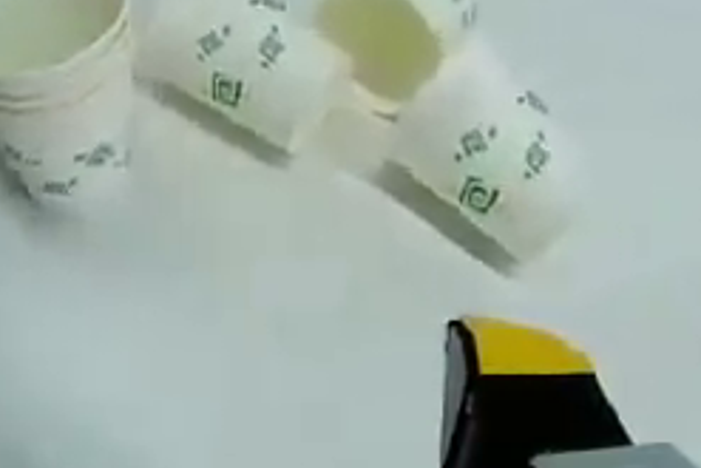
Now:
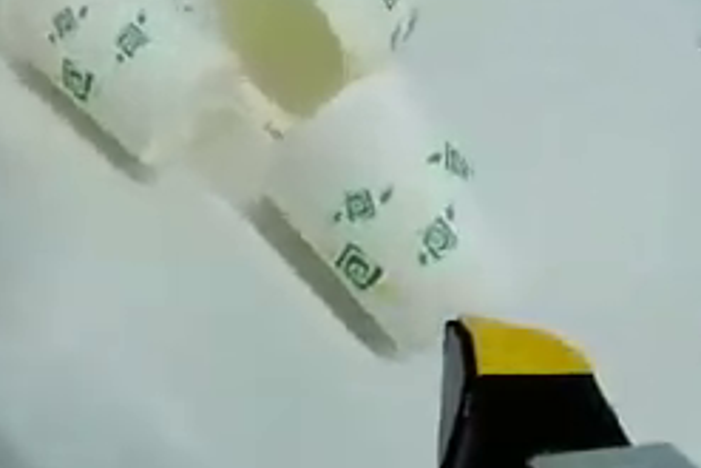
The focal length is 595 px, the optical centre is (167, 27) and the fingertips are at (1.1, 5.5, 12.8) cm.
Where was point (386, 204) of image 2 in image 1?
[493, 138]
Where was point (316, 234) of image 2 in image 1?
[438, 178]
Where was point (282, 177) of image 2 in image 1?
[405, 141]
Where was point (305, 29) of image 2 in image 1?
[405, 25]
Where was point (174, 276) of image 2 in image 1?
[325, 239]
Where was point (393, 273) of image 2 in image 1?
[507, 192]
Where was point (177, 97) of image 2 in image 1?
[314, 92]
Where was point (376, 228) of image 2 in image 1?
[489, 158]
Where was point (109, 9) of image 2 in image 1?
[247, 26]
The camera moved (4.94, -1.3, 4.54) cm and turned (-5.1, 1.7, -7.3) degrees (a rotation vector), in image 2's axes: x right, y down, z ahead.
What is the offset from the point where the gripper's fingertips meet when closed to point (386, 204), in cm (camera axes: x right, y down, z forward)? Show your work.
Match in image 1: (493, 138)
Lens distortion: too large to triangulate
Estimated depth ≈ 16.7 cm
Right of the camera ≈ 6.7 cm
Down from the camera ≈ 5.4 cm
Offset = (right, down, depth) − fingertips = (6.7, 5.4, 16.7) − (1.1, 5.5, 12.8) = (5.6, -0.1, 3.9) cm
If I closed now, would that point be between the fingertips? no
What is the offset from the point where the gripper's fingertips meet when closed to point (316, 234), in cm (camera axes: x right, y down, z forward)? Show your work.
Match in image 1: (438, 178)
Lens distortion: too large to triangulate
Estimated depth ≈ 18.3 cm
Right of the camera ≈ 4.9 cm
Down from the camera ≈ 6.8 cm
Offset = (right, down, depth) − fingertips = (4.9, 6.8, 18.3) − (1.1, 5.5, 12.8) = (3.8, 1.3, 5.5) cm
If I closed now, would that point be between the fingertips? no
